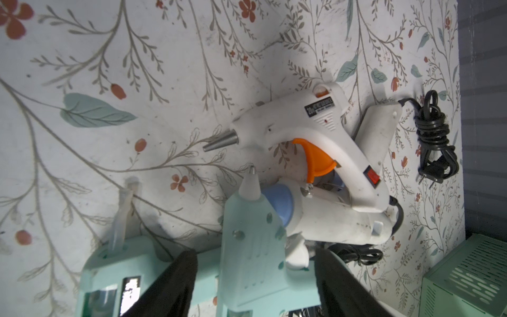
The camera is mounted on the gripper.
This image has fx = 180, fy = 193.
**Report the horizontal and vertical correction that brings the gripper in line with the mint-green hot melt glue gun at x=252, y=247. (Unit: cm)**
Pointing the fingers straight at the mint-green hot melt glue gun at x=252, y=247 calls for a shift of 0.0 cm left and 0.6 cm up.

